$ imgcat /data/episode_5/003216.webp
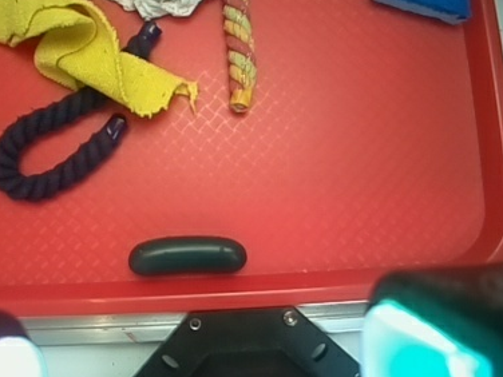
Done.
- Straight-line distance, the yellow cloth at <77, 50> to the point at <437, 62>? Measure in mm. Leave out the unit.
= 246
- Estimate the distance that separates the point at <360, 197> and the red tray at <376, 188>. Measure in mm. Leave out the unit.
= 12
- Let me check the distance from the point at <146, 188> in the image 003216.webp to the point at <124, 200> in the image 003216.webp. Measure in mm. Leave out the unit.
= 17
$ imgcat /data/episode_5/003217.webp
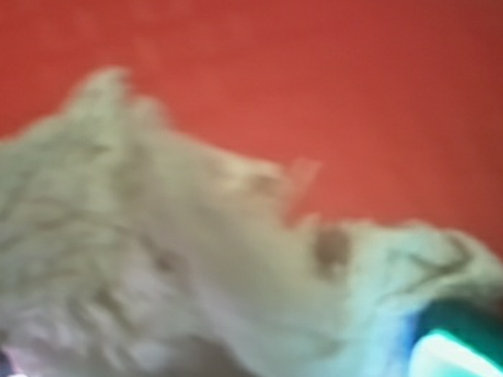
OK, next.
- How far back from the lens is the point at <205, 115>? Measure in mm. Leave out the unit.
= 93
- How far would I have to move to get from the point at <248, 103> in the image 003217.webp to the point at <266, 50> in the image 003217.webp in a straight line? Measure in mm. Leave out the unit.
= 12
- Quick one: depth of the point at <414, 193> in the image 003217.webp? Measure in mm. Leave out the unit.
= 93
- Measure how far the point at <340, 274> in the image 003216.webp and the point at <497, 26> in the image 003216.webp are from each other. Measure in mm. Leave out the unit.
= 204
